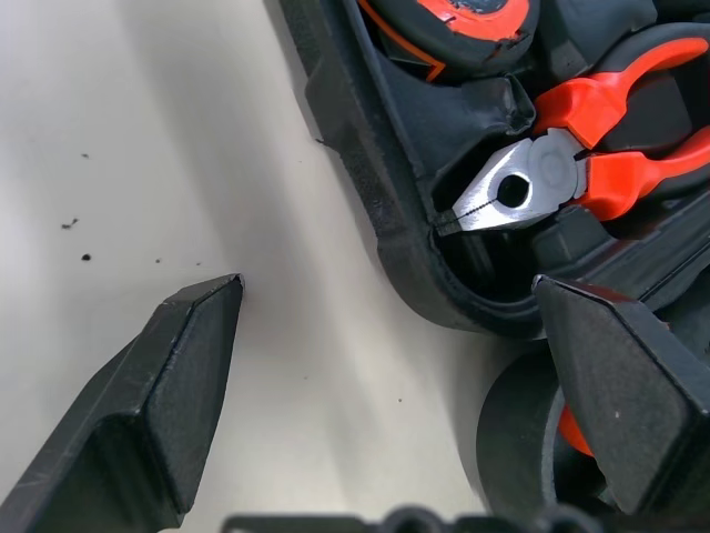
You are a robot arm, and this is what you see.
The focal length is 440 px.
Question: Along the viewing direction, how far away is the spot at pixel (230, 34)? Answer in centimetres. Number only.
Answer: 11.1

Question: Please estimate how far the spot at pixel (300, 138) lies from the spot at pixel (479, 379). Answer in centimetres. Number only.
Answer: 9.0

Question: Estimate depth: the spot at pixel (232, 333). Answer in centimetres. Number only.
Answer: 8.9

Question: quick q: the spot at pixel (479, 379) farther from cam than the spot at pixel (460, 118)? True or false?
Answer: true

Question: Straight-line distance, the spot at pixel (460, 118) to the spot at pixel (232, 333)? Answer in centimetres. Number only.
Answer: 7.4

Question: Estimate how far from the lens the spot at pixel (151, 205) is. Answer in centimetres. Number only.
Answer: 10.0

Question: how far is the spot at pixel (230, 34) from the spot at pixel (151, 205) in real life
Answer in centimetres. Number only.
Answer: 4.9

